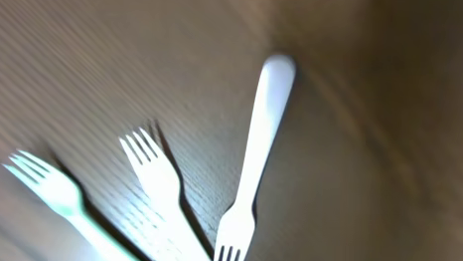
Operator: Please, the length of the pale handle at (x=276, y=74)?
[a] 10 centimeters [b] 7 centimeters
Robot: a
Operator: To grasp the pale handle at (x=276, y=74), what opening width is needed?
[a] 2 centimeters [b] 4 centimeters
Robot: a
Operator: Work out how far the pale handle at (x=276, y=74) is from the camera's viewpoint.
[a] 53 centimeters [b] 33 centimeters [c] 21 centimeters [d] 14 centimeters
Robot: c
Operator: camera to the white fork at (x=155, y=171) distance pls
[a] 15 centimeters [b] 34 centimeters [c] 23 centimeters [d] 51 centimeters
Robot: c
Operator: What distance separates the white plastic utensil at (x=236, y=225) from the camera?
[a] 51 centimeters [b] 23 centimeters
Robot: b
